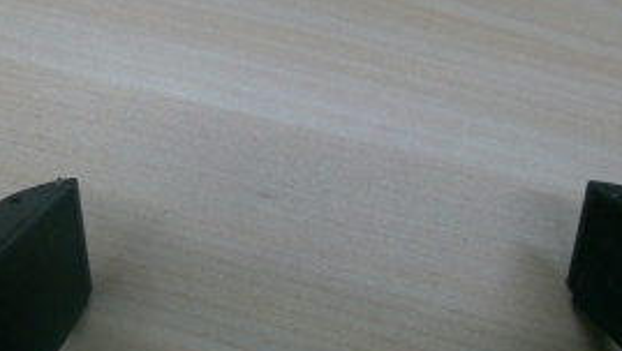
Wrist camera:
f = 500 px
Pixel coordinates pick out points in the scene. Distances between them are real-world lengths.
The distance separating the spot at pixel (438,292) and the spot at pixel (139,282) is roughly 5.8 cm.
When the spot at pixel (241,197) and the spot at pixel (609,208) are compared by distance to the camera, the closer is the spot at pixel (609,208).
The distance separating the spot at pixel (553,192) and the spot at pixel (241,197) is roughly 6.7 cm.
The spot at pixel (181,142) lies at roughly 11.1 cm from the camera.
